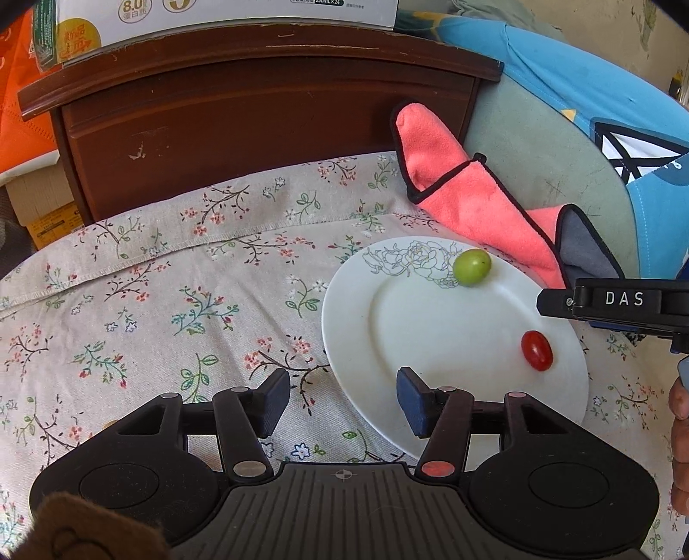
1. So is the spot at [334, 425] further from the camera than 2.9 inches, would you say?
Yes
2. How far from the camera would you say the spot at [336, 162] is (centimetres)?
29.3 centimetres from the camera.
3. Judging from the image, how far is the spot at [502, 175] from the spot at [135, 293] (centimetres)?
They're about 41.7 centimetres apart.
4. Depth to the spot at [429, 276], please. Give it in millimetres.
Looks like 253 millimetres.
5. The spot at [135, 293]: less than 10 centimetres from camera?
No
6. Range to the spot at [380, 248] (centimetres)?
Its depth is about 25.5 centimetres.
